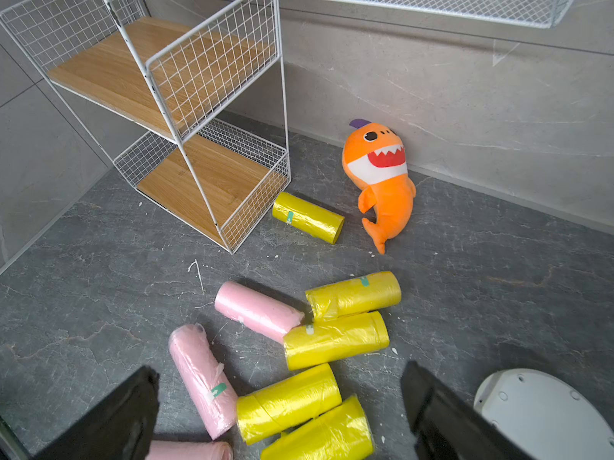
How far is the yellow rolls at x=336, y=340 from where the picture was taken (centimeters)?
35.6 cm
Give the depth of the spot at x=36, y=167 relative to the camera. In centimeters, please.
51.4 cm
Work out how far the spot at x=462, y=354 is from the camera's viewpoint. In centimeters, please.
39.5 cm
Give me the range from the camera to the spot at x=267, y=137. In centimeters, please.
62.2 cm
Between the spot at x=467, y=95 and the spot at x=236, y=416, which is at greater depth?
the spot at x=467, y=95
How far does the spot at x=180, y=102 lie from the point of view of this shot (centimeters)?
28.6 cm
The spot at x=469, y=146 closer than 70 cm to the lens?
yes
